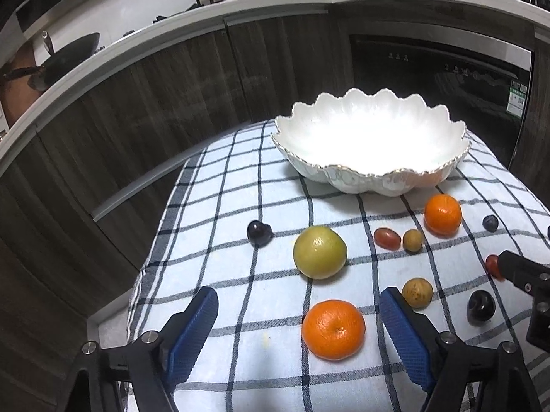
In actual dimensions, is the green-yellow fruit at (320, 251) or the dark plum at (259, 233) shorter in length?
dark plum
right or left: where does the cloth at (262, 395) have to go to get to the red tomato at (387, 238)?
right
camera fixed. does the empty white scalloped bowl at (370, 144) move left or right to get centred horizontally?
left
Against the red tomato at (387, 238), is the dark plum at (259, 233) positioned right or left in this shot?
left
